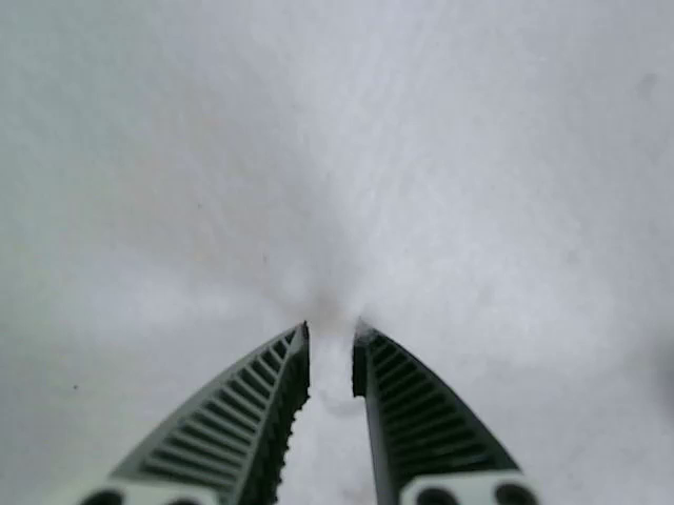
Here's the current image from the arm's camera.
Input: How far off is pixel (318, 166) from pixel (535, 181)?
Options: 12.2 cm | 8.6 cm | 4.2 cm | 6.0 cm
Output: 6.0 cm
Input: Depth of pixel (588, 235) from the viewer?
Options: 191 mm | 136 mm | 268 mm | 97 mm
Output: 136 mm
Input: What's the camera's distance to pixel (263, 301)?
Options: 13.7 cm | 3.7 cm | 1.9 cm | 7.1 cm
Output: 13.7 cm
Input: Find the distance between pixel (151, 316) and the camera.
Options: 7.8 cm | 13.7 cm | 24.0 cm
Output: 13.7 cm
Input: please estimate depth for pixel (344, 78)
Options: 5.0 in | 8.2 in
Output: 5.0 in
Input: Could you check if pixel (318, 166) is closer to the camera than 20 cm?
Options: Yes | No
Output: Yes
